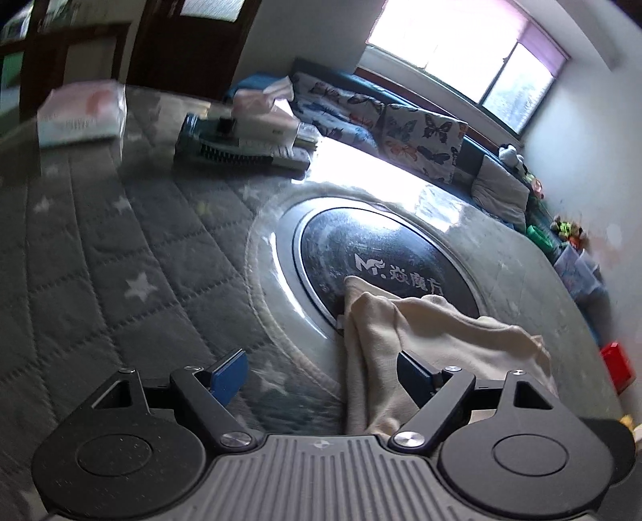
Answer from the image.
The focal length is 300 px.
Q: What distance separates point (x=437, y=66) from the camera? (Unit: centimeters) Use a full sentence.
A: Point (x=437, y=66) lies at roughly 212 centimeters from the camera.
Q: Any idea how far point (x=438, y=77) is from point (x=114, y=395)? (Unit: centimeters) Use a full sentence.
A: From point (x=438, y=77) to point (x=114, y=395) it is 315 centimeters.
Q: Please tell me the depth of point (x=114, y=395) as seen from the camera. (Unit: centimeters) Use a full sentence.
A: The camera sees point (x=114, y=395) at a depth of 7 centimeters.
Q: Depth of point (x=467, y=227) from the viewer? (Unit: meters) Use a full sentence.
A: Looking through the camera, point (x=467, y=227) is about 0.50 meters away.
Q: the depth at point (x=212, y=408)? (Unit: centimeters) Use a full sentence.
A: The range from the camera to point (x=212, y=408) is 8 centimeters.
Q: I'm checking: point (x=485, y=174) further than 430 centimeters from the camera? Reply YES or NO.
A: NO
